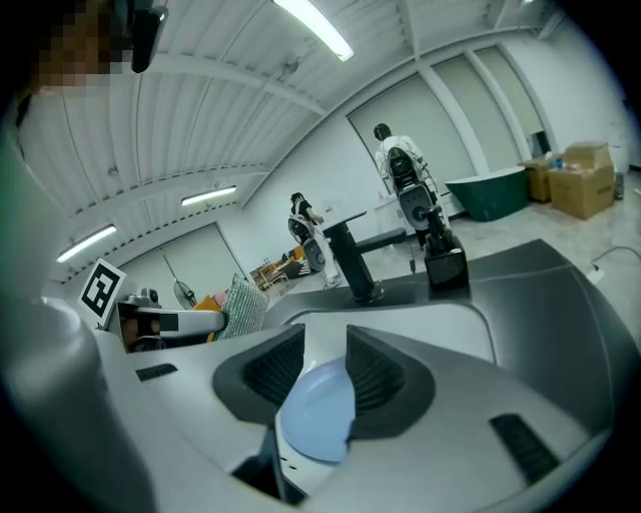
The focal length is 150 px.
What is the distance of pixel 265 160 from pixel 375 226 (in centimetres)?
288.7

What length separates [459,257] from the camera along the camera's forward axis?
182 millimetres

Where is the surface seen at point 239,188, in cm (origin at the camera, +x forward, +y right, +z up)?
(365.0, -225.3, 174.6)

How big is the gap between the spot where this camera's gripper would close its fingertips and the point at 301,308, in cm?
37.5

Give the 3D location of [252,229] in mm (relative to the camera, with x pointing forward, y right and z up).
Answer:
(4566, -2229, 731)

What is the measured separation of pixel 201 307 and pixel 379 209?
8.449ft

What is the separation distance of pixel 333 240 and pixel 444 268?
0.205 m

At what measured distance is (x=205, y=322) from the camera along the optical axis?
0.140m

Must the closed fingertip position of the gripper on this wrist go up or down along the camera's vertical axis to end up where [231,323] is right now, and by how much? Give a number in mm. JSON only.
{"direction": "down", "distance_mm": 35}

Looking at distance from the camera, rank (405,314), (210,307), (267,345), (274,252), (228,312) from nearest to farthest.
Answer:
(267,345), (228,312), (405,314), (210,307), (274,252)

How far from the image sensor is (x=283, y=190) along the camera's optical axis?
3.492m

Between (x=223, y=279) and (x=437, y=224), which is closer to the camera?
(x=437, y=224)

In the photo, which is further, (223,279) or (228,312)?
(223,279)

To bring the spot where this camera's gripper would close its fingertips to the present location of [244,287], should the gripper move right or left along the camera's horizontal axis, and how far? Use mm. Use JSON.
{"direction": "left", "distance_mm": 98}

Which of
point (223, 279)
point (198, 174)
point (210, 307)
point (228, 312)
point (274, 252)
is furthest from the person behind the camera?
point (274, 252)

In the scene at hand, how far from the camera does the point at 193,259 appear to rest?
3.180 meters

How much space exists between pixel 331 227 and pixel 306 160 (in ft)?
10.691

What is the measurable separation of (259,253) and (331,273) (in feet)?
10.339

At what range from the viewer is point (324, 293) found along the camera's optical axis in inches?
18.33

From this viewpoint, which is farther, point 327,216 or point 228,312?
point 327,216

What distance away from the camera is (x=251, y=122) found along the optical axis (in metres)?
1.786

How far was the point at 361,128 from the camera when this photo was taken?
2.253 m

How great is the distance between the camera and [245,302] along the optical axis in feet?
0.616

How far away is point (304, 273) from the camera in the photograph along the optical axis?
326.8 cm

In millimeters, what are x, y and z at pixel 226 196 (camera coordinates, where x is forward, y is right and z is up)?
(3646, -2650, 1550)

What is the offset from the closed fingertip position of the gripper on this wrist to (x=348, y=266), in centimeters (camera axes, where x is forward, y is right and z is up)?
(20.3, 6.0, 2.5)

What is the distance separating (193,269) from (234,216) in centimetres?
193.0
